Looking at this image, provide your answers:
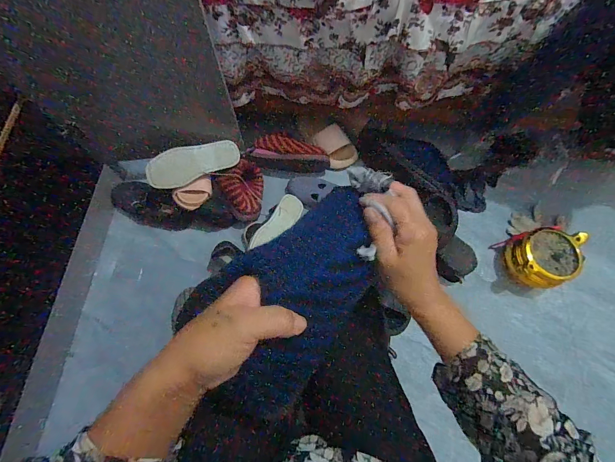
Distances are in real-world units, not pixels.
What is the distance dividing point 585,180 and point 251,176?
3.049ft

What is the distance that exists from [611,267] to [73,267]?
1.431 metres

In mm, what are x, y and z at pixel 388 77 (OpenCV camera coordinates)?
(181, -342, 692)

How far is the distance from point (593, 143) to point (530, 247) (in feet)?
1.287

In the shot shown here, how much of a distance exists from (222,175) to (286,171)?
0.172 m

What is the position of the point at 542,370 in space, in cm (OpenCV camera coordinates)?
(57.3, 34.0, 75.6)

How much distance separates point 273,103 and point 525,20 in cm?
52.9

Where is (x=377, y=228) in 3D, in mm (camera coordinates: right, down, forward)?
(71, -3, 312)

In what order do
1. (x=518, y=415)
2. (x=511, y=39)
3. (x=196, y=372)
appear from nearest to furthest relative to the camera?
(x=196, y=372) → (x=518, y=415) → (x=511, y=39)

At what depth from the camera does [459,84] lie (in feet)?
2.337

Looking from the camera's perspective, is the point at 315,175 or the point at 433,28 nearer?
the point at 433,28

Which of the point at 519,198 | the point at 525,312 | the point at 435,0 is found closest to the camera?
the point at 435,0

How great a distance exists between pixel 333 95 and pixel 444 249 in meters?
0.484

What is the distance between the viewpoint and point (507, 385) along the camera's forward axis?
284mm

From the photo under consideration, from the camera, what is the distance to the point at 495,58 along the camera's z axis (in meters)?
0.655

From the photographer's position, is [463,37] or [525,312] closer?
[463,37]

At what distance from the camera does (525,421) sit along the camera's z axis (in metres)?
0.272

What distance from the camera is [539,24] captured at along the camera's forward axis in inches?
22.32

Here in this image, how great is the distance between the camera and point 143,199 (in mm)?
840

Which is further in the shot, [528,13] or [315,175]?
[315,175]

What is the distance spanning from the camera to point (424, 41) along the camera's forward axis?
589 mm

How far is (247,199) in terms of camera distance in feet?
2.677

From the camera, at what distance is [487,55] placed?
639mm
